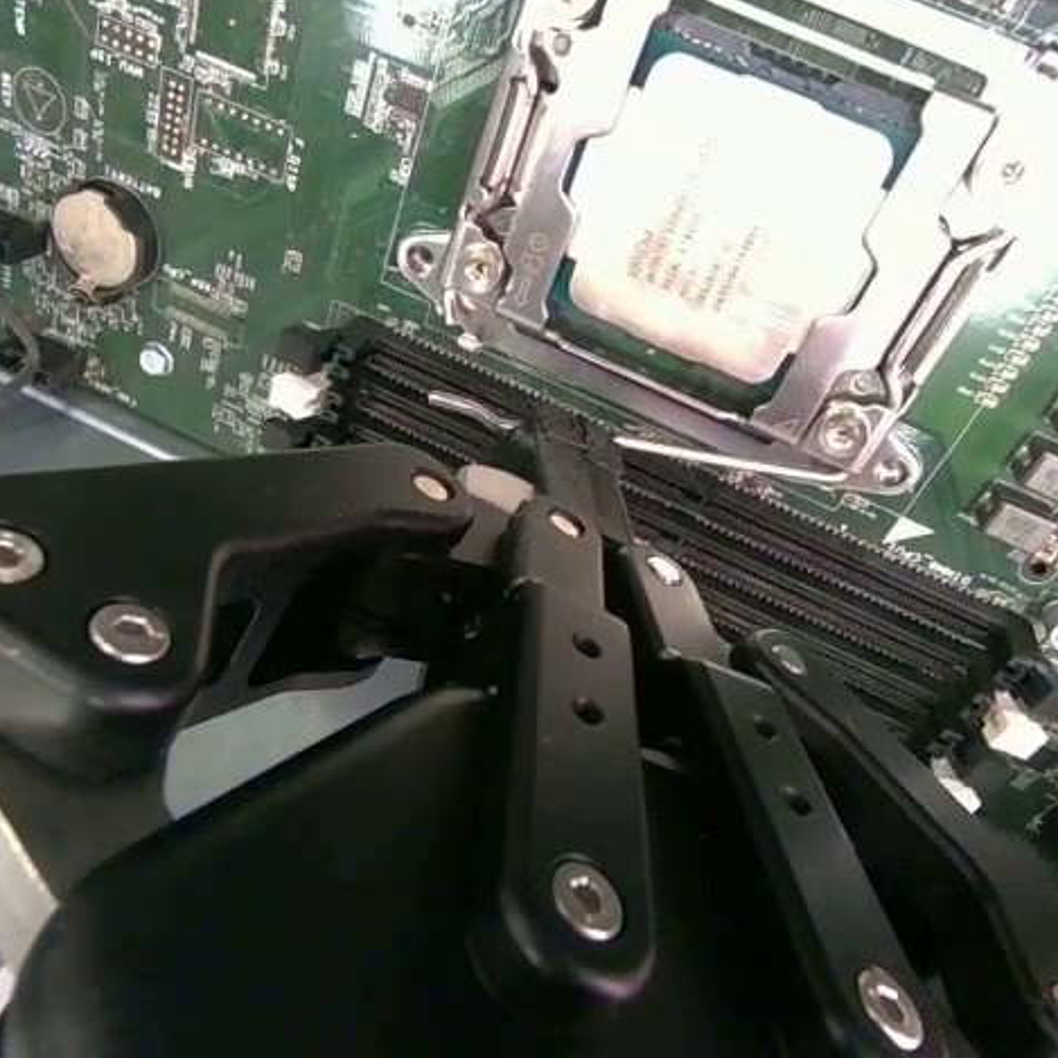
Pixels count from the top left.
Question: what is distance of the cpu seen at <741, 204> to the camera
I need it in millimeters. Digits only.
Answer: 139

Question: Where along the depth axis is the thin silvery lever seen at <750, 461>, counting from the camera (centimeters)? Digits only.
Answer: 16.6

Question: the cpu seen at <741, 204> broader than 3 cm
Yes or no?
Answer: Yes

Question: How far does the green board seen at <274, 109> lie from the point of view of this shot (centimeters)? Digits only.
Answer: 16.2

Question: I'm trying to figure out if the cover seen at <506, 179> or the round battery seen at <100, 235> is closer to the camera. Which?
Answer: cover

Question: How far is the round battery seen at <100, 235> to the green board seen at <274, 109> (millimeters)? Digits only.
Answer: 47

